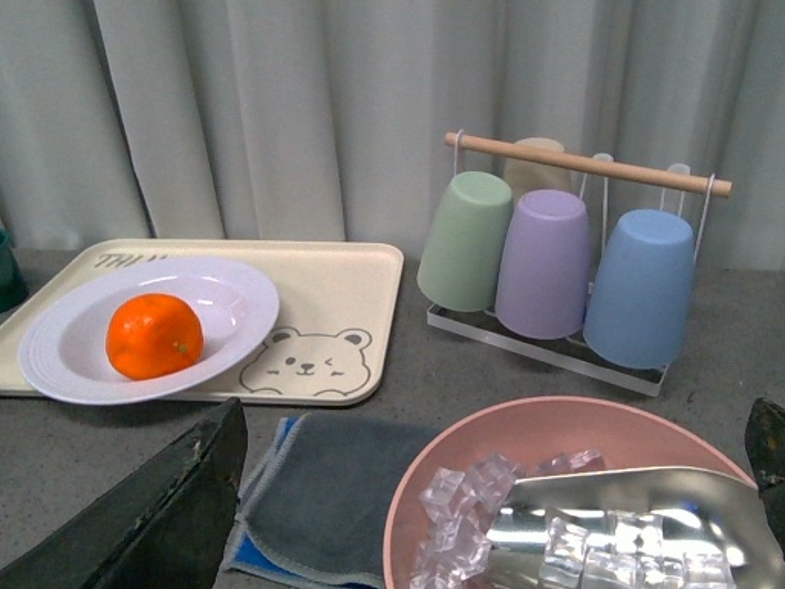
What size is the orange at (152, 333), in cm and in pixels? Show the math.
True span ≈ 7.3 cm
Edges: (142, 294), (163, 376)
Span in the image = √((163 - 142)² + (376 - 294)²) = 85 px
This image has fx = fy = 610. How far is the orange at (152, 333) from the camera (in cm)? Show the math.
Depth = focal length · true span / span in the image = 610 · 7.3 / 85 = 52.4 cm
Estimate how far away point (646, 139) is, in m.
0.68
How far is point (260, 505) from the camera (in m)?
0.41
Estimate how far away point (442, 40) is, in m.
0.59
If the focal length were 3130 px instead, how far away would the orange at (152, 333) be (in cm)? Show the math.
Depth = focal length · true span / span in the image = 3130 · 7.3 / 85 = 268.8 cm
